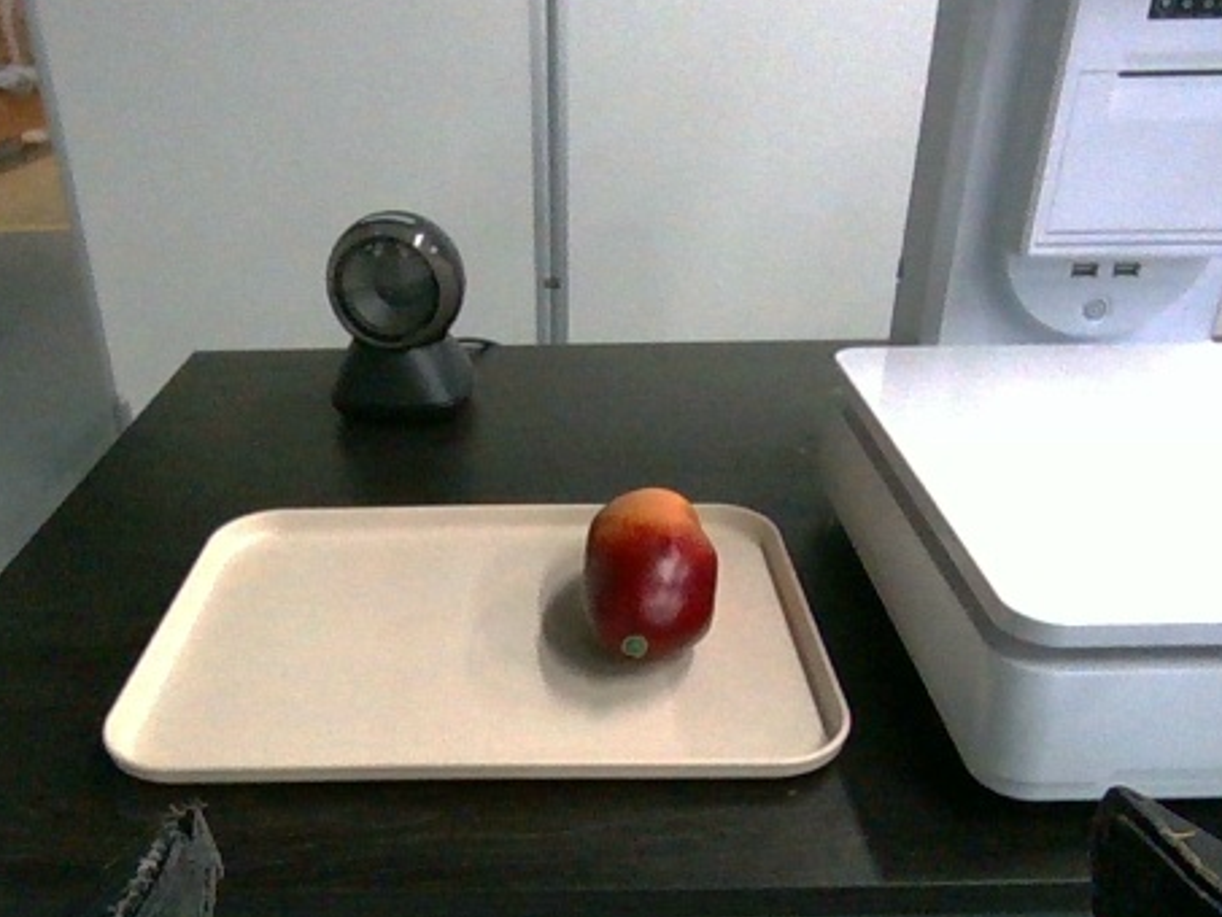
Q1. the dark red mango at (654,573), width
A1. 5.8 cm

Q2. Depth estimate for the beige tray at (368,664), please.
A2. 50.0 cm

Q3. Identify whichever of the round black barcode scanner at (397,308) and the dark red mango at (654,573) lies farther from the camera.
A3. the round black barcode scanner

